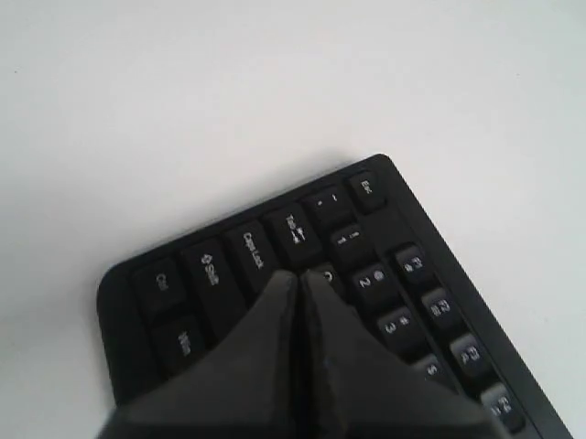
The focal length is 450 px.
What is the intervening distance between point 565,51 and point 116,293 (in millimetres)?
282

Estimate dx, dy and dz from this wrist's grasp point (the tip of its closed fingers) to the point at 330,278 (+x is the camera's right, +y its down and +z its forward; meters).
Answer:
(0.014, -0.003, 0.061)

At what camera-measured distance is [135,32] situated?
0.828 ft

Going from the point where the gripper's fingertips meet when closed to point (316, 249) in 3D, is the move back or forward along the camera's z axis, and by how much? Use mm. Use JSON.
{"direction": "forward", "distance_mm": 66}

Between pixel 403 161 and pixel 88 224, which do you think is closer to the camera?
pixel 88 224

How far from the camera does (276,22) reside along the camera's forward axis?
26.5cm

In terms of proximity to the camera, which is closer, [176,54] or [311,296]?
[311,296]

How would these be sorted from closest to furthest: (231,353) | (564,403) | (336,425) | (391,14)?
(336,425), (231,353), (564,403), (391,14)

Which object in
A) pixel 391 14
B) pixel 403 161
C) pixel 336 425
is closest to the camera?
pixel 336 425

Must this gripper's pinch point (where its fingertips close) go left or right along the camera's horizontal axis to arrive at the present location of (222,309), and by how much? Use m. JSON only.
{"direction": "left", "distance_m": 0.028}

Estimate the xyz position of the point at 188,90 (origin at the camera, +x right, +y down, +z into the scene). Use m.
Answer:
(-0.055, -0.059, 0.239)

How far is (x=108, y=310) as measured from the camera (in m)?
0.176

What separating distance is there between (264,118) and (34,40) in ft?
0.431

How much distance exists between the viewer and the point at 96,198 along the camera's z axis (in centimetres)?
20.9

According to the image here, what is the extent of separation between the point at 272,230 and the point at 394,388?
5.06 inches

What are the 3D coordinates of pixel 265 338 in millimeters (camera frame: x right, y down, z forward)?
(-5, 24, 81)

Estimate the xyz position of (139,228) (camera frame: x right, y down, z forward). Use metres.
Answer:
(-0.069, 0.012, 0.204)

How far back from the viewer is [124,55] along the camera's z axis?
9.67 inches

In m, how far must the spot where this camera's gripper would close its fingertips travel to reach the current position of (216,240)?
0.075

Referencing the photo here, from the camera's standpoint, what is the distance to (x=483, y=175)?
23.2cm

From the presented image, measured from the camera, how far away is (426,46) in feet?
0.875

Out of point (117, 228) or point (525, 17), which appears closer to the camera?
point (117, 228)

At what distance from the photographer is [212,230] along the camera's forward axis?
19.1 centimetres

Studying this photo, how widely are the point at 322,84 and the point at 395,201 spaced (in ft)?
0.281

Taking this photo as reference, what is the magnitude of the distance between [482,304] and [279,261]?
0.272ft

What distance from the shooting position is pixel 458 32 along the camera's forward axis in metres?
0.273
